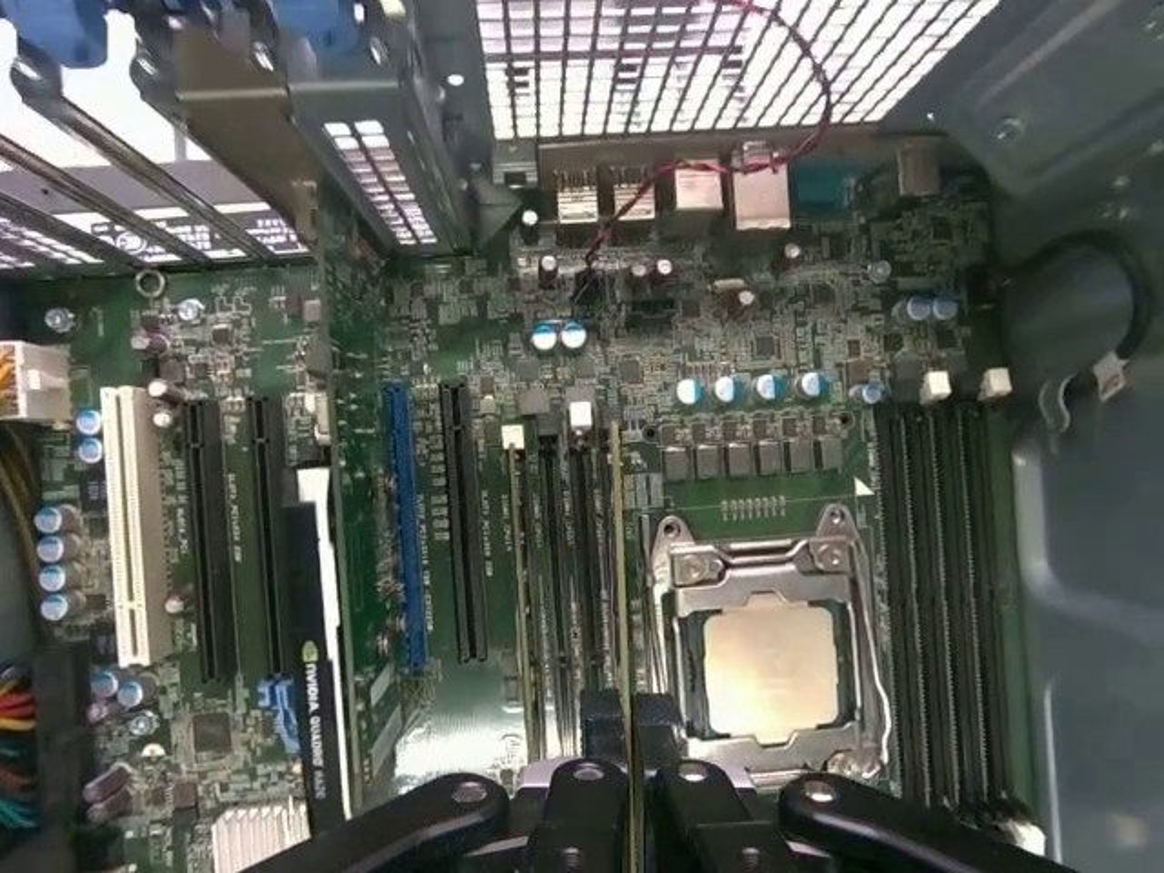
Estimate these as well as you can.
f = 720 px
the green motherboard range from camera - 9 inches
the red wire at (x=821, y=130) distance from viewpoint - 8 inches
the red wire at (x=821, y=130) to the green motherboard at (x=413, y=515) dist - 7 inches
